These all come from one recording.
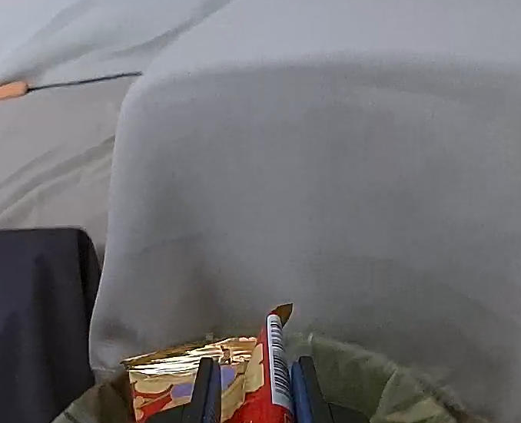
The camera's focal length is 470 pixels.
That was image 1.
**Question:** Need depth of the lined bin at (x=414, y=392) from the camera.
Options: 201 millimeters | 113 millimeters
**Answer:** 201 millimeters

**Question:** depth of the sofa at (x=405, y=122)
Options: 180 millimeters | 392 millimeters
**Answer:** 180 millimeters

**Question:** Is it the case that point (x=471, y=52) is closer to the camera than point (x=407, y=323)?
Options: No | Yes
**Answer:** Yes

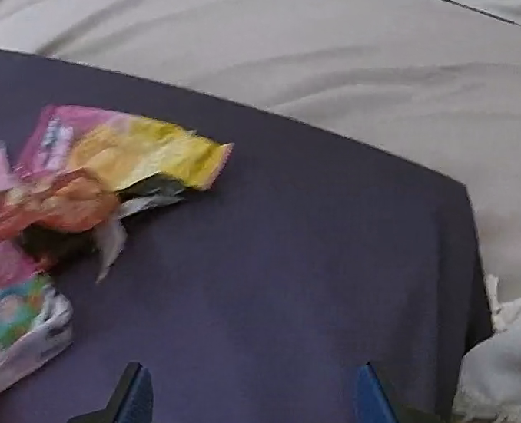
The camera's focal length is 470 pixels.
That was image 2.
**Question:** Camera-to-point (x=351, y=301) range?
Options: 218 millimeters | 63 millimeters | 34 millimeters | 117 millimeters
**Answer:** 218 millimeters

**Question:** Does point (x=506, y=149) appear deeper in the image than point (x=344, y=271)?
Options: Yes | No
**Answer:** Yes

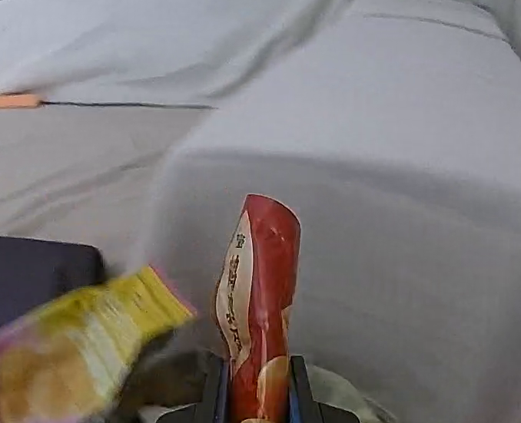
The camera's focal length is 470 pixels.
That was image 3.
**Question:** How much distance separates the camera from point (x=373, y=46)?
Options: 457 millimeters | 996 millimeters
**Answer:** 457 millimeters

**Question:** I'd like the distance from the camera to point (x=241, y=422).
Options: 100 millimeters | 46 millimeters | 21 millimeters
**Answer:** 100 millimeters

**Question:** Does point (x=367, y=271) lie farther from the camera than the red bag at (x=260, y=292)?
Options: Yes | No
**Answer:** Yes

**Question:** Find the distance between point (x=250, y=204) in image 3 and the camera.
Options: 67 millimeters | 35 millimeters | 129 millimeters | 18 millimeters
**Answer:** 129 millimeters

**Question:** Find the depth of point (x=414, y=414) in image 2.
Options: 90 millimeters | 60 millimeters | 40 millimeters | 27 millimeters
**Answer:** 90 millimeters

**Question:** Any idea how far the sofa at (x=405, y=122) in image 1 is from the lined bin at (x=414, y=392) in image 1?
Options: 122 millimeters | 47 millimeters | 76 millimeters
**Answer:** 122 millimeters

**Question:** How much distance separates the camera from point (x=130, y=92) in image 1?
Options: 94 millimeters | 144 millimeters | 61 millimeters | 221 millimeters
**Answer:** 221 millimeters

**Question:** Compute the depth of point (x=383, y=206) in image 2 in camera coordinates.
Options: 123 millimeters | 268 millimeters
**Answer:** 268 millimeters

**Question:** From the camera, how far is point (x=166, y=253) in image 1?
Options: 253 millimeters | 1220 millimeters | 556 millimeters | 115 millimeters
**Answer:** 253 millimeters

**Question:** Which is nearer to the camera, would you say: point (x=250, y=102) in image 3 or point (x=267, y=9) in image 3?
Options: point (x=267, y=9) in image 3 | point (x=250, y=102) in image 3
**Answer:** point (x=250, y=102) in image 3

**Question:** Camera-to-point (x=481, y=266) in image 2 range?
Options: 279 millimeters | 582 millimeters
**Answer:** 279 millimeters

